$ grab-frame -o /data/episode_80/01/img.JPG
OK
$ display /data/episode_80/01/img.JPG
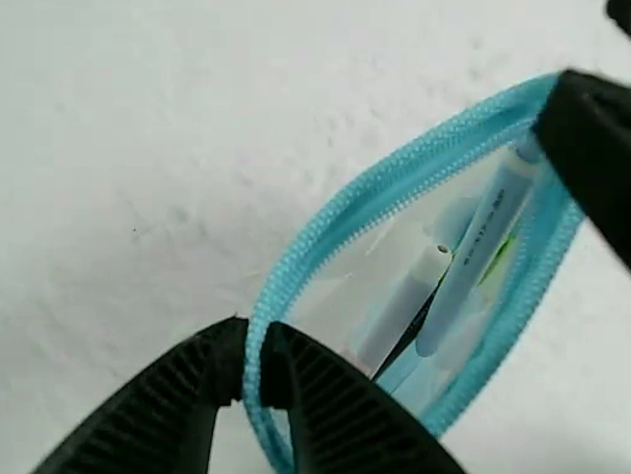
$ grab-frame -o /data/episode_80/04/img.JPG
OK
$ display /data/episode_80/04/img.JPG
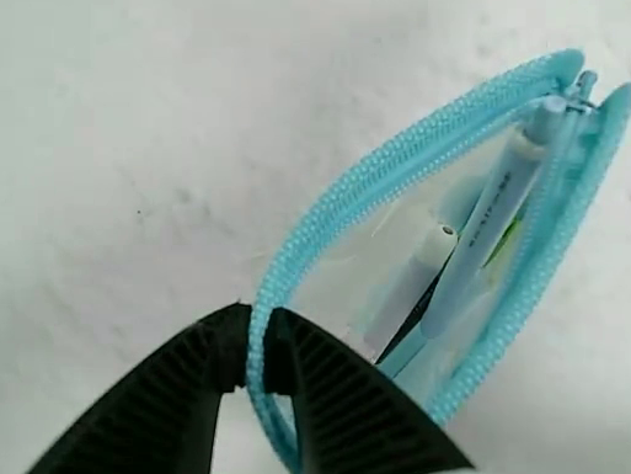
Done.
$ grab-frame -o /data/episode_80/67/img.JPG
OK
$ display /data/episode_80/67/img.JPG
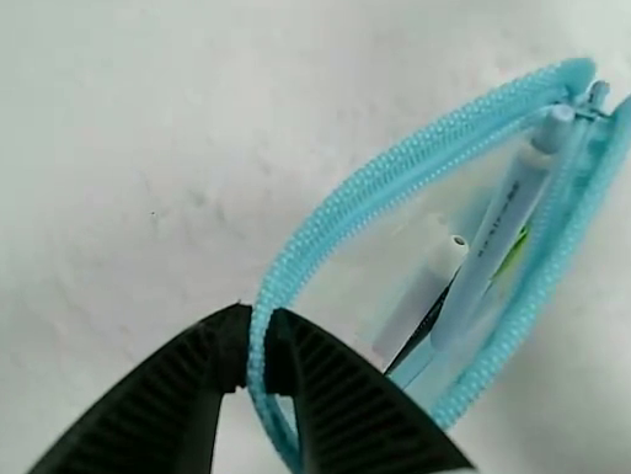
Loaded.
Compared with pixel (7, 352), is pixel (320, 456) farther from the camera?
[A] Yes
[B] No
B
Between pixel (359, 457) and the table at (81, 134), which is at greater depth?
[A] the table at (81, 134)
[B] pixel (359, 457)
A
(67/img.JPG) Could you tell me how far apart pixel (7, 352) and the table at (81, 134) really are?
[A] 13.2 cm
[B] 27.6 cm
A
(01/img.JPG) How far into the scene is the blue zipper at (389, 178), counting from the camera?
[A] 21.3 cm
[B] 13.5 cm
B
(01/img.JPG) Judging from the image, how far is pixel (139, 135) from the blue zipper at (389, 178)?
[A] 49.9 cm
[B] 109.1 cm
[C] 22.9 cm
C
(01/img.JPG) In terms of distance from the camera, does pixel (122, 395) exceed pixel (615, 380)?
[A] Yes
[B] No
B
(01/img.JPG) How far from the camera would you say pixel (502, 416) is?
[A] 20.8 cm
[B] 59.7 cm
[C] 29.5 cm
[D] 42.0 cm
C
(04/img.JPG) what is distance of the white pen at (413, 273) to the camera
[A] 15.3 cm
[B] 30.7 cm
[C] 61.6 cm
B
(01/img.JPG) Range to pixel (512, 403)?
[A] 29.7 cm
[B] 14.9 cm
A
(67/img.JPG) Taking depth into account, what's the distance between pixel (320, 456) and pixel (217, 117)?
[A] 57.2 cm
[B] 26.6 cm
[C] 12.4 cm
B
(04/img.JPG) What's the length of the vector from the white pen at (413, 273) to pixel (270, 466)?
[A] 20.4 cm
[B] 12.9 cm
B
